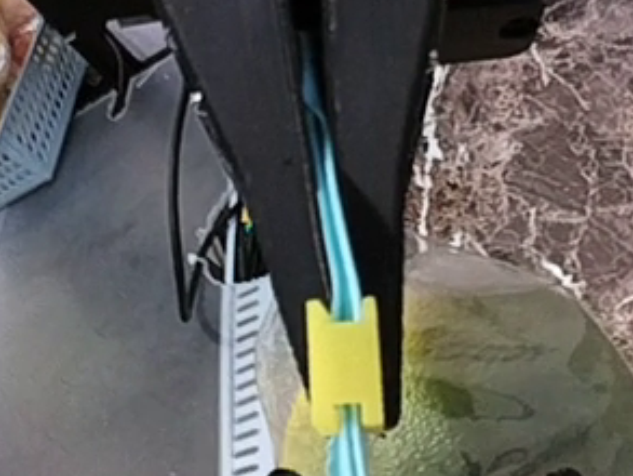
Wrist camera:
Along the viewing direction, how far away is the yellow slider at pixel (342, 364)?
About 3.5 in

Is point (543, 72) further away from the camera than point (98, 293)?
No

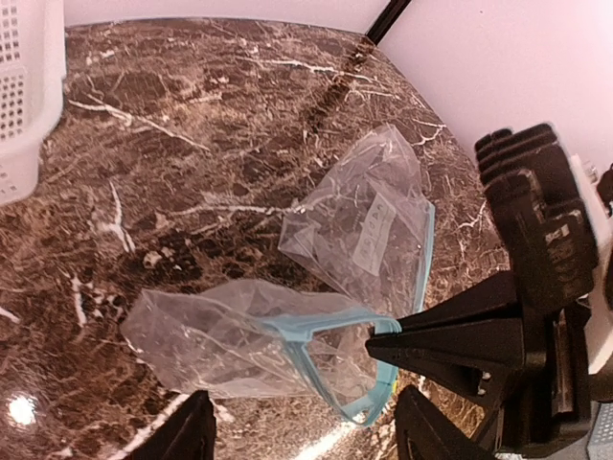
Along the viewing direction, how far away is point (38, 343)?
About 7.0 in

Is point (333, 53) further away from the camera than point (576, 308)?
Yes

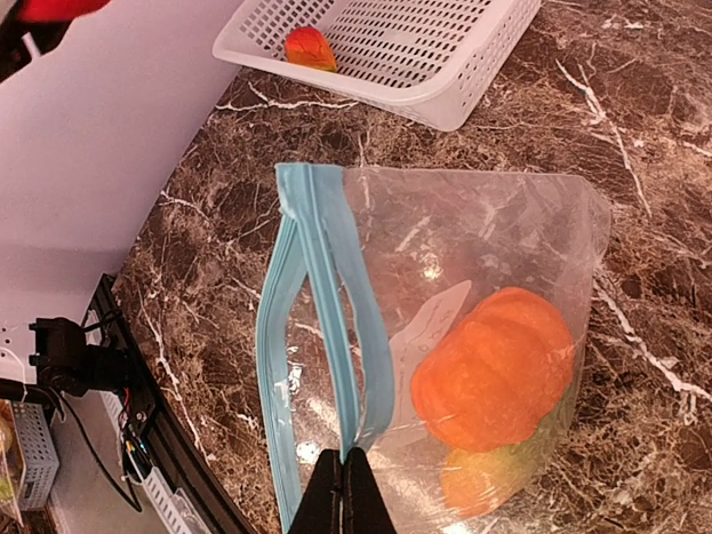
Along the viewing direction, how far away is the red-orange fruit at pixel (310, 47)?
About 15.7 in

Is point (567, 113) further away from the camera than point (210, 60)?
No

